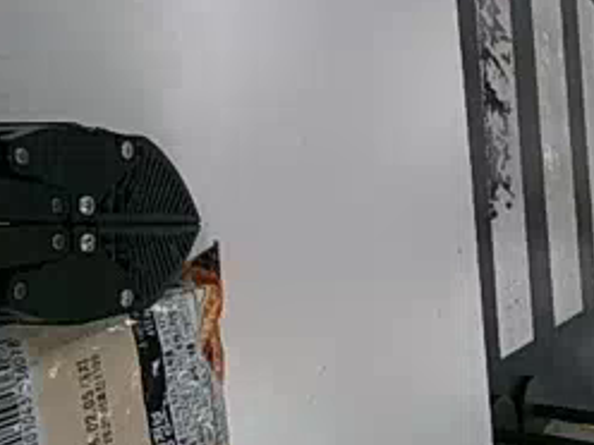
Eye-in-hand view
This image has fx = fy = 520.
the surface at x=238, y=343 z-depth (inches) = 10.5
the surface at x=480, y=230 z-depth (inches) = 83.8
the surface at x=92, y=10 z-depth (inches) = 8.9
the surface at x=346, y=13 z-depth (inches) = 13.6
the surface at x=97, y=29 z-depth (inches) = 8.9
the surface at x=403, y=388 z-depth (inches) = 14.3
